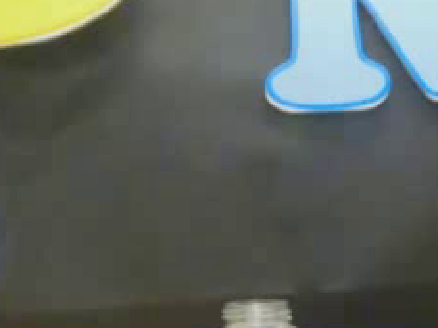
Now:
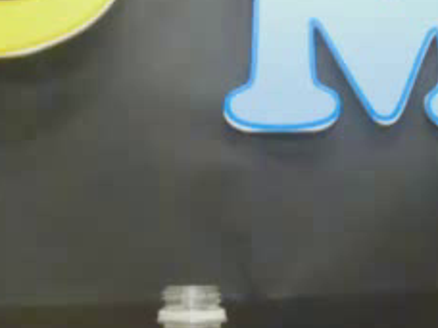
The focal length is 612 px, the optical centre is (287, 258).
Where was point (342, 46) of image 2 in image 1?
[389, 18]
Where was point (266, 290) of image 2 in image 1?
[320, 283]
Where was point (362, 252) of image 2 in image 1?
[421, 239]
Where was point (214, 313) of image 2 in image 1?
out of view
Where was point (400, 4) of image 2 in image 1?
out of view
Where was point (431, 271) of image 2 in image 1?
out of view
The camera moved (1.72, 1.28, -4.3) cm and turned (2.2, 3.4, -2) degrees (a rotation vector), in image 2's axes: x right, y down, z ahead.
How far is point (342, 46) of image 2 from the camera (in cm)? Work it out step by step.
Match in image 1: (389, 18)
Lens distortion: too large to triangulate
Depth by eye ≈ 62.8 cm
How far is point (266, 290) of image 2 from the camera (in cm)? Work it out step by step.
Match in image 1: (320, 283)
Lens distortion: too large to triangulate
Depth by eye ≈ 60.9 cm
